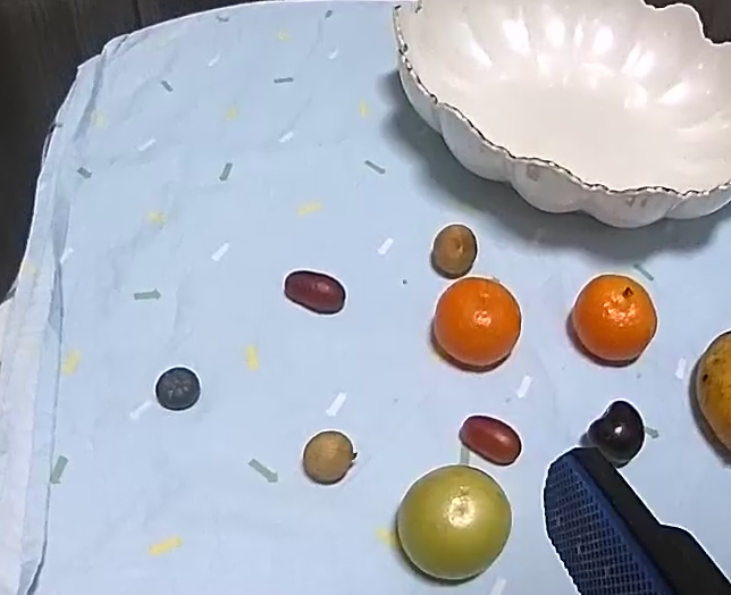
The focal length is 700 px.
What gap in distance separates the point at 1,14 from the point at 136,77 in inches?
5.99

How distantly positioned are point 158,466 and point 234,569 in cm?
6.3

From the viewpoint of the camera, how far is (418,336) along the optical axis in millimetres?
371

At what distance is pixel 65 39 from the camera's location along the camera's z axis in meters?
0.566

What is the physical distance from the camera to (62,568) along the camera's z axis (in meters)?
0.271

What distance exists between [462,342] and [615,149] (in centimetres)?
22.6

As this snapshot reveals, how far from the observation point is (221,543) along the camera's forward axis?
289 mm

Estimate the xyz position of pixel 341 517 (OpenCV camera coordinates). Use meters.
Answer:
(-0.009, 0.099, 0.303)

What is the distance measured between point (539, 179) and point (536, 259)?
57 mm

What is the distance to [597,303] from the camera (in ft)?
1.157

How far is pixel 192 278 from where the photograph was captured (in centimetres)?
38.4

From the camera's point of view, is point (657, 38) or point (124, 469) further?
point (657, 38)

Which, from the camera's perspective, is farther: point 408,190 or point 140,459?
point 408,190

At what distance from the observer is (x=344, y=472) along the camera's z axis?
1.024 feet

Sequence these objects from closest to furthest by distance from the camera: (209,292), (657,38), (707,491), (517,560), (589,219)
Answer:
(517,560), (707,491), (209,292), (589,219), (657,38)

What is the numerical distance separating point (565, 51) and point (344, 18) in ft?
0.646

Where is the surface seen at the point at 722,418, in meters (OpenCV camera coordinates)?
(0.183, 0.063, 0.319)

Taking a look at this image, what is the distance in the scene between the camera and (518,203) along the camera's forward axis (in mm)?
444

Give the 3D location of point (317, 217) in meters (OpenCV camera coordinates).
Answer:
(-0.029, -0.049, 0.423)

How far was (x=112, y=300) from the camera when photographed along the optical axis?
36.8 centimetres

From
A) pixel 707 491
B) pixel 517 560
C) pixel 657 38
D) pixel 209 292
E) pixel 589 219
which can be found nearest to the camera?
pixel 517 560

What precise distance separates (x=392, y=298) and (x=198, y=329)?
0.354ft

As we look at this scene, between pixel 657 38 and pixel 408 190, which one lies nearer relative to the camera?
pixel 408 190
